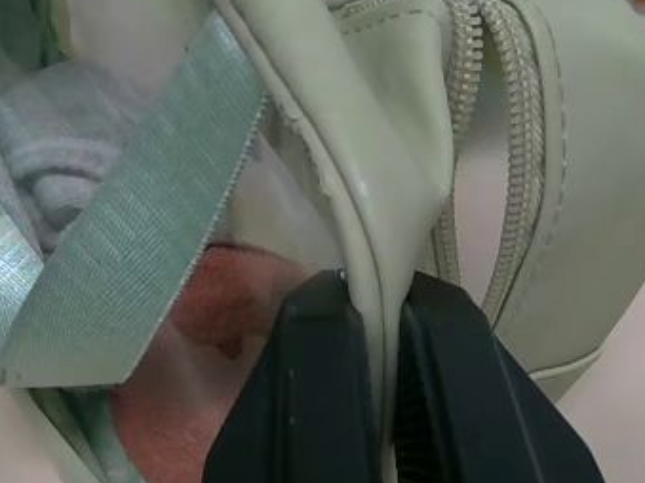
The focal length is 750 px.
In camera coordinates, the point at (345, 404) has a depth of 0.068 m.
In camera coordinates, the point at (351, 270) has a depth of 0.082 m.
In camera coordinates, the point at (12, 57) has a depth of 0.213 m.
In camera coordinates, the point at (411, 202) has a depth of 0.088 m.
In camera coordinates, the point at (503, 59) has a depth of 0.104 m.
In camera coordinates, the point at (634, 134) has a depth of 0.119 m.
